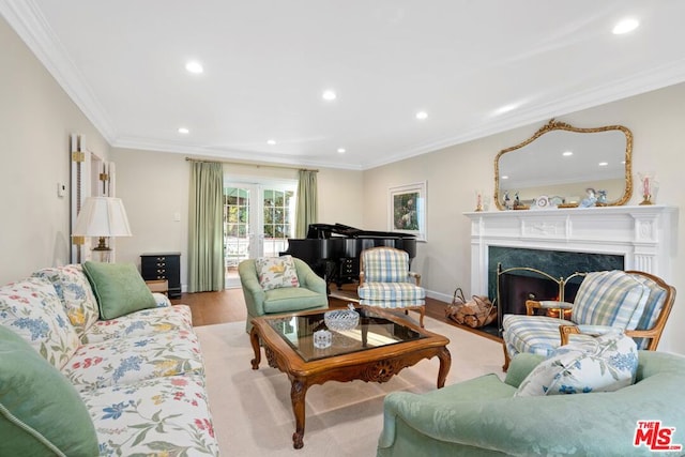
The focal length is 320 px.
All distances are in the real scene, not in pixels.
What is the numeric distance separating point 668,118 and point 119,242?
6.97 m

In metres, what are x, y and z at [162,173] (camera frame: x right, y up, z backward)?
(-3.04, 0.92, -5.46)

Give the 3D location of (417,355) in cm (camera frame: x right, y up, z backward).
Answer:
(50, -84, -215)

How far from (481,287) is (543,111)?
2.27 m

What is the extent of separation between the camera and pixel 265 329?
2.44m

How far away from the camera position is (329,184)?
689cm

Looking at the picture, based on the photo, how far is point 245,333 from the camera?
3.64 meters

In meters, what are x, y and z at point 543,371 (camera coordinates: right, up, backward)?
(0.64, -0.46, -1.03)

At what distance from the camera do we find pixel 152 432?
3.63 ft

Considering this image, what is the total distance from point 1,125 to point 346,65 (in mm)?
2404

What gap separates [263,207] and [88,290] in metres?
4.26

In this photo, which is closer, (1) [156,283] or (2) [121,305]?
(2) [121,305]

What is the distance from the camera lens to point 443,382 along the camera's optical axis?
231cm

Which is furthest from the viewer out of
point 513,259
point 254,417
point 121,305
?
point 513,259

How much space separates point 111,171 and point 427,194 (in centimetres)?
476

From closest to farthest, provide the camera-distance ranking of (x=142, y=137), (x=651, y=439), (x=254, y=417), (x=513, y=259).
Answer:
(x=651, y=439) < (x=254, y=417) < (x=513, y=259) < (x=142, y=137)

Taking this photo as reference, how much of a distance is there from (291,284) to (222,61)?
2.28 metres

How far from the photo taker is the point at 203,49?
2564 millimetres

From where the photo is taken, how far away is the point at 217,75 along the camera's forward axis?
2990 millimetres

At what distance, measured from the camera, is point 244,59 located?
2707 mm

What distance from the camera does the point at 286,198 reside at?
261 inches

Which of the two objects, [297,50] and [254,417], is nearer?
[254,417]

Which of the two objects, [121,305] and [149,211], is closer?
[121,305]
